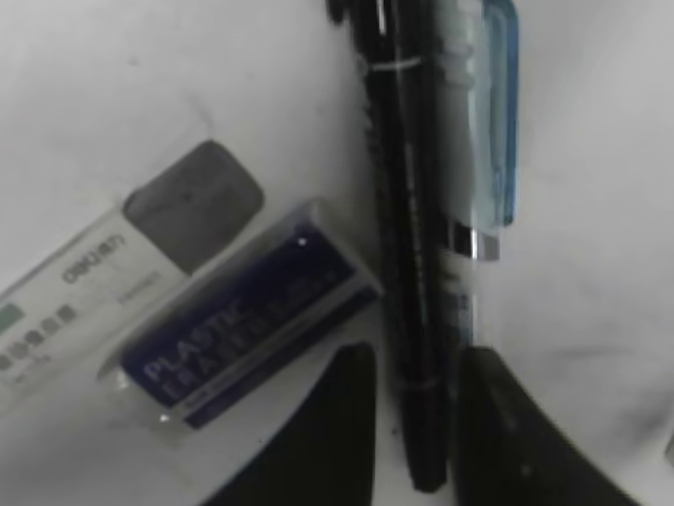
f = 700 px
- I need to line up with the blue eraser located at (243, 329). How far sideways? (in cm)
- 3.0 centimeters to the left.
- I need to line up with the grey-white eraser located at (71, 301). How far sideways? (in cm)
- 5.7 centimeters to the left.
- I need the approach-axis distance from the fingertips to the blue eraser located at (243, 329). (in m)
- 0.008 meters.
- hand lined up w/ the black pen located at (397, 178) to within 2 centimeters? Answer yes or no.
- No.
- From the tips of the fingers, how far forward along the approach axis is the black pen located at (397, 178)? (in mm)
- 10 millimeters.
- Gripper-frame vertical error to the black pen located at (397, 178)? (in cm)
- 4.0 centimeters up.
